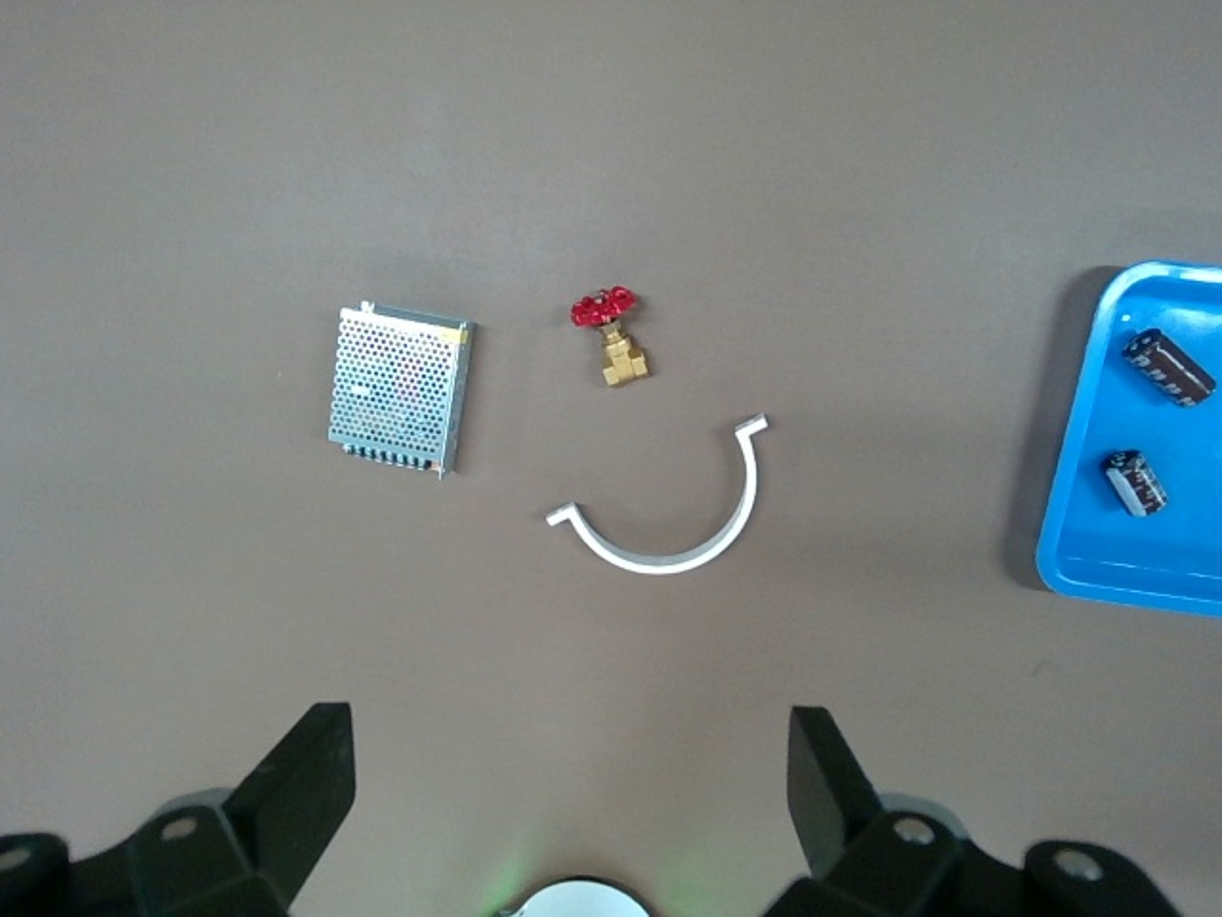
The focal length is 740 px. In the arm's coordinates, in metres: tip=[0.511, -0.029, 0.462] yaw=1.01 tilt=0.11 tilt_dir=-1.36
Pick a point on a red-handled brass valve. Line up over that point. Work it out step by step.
Red-handled brass valve: pixel (600, 310)
Where the gripper would land: (648, 448)
Gap right in the image ≈ -0.033 m
Gap up in the image ≈ 0.114 m
Image right, in the arm's axes = (cos(yaw), sin(yaw)) = (cos(1.01), sin(1.01)) = (0.532, 0.847)
Image up, in the arm's axes = (-sin(yaw), cos(yaw)) = (-0.847, 0.532)
Move = gap right × image right + gap up × image up = -0.033 × (0.532, 0.847) + 0.114 × (-0.847, 0.532) = (-0.114, 0.033) m
New position = tip + move = (0.511, -0.029) + (-0.114, 0.033) = (0.397, 0.004) m
Distance to move = √((-0.114)² + 0.033²) = 0.119 m
Lined up before the move (within 0.02 m)? 0.119 ≥ 0.02, so no
